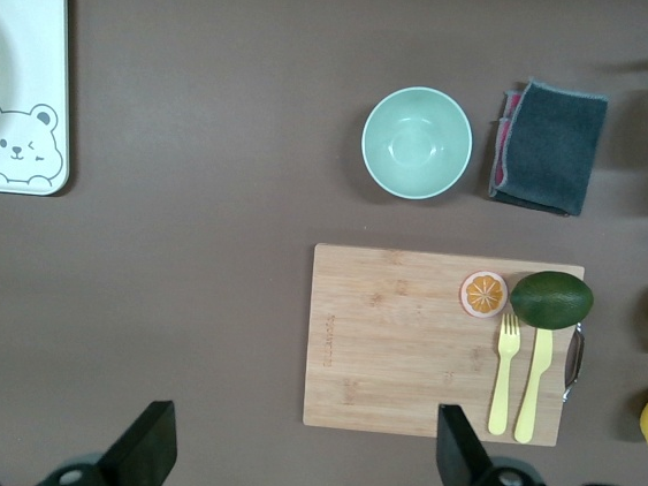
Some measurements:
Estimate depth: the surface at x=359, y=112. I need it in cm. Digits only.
54.3
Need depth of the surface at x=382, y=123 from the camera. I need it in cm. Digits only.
50.9
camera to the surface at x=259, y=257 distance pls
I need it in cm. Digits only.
57.2
